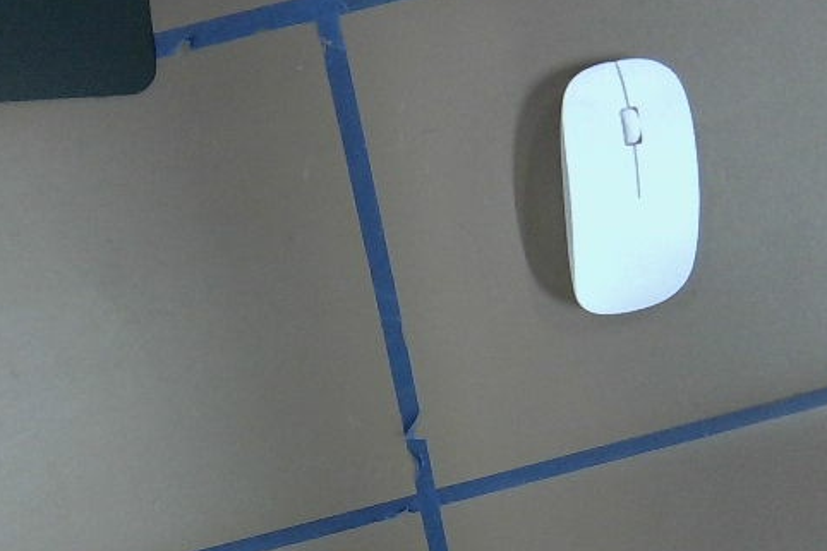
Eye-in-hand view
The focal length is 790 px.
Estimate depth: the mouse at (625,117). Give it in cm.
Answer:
33.4 cm
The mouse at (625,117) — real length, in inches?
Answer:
4.4 in
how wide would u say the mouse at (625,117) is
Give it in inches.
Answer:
2.3 in
